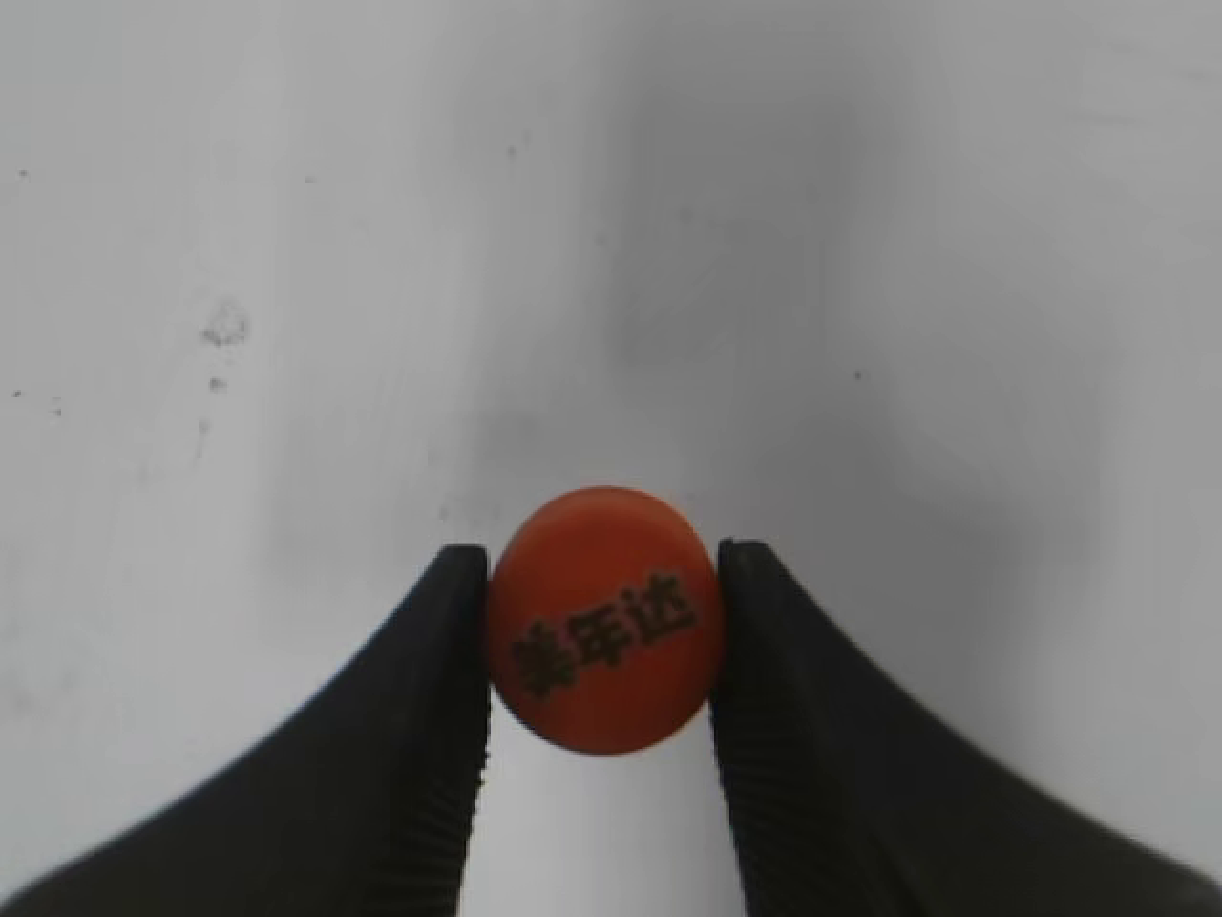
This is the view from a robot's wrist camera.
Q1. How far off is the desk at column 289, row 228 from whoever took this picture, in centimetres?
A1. 16.0

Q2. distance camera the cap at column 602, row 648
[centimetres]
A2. 10.6

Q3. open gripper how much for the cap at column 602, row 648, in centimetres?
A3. 2.7

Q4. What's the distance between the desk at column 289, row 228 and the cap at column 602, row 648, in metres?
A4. 0.097

